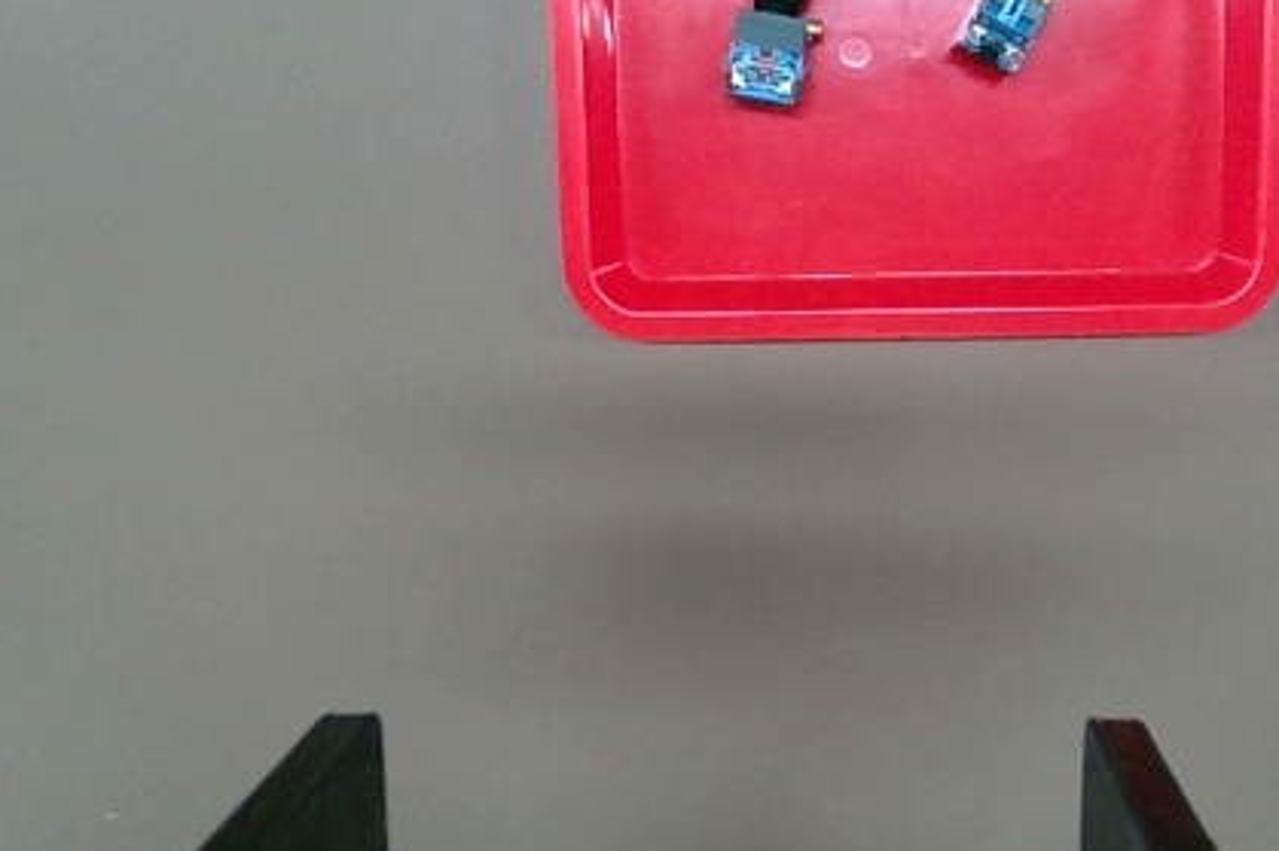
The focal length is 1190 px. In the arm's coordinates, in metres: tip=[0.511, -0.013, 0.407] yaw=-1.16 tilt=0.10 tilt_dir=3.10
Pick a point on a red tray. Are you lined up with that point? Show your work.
Red tray: at (1097, 190)
Where the gripper would land: (827, 277)
Gap right in the image ≈ 0.128 m
Gap up in the image ≈ 0.039 m
Image right, in the arm's axes = (cos(yaw), sin(yaw)) = (cos(-1.16), sin(-1.16)) = (0.399, -0.917)
Image up, in the arm's axes = (-sin(yaw), cos(yaw)) = (0.917, 0.399)
Move = gap right × image right + gap up × image up = 0.128 × (0.399, -0.917) + 0.039 × (0.917, 0.399) = (0.087, -0.102) m
Target = tip + move = (0.511, -0.013) + (0.087, -0.102) = (0.598, -0.115) m
Distance to move = √(0.087² + (-0.102)²) = 0.134 m
Lined up (within 0.02 m)? 0.134 ≥ 0.02, so no
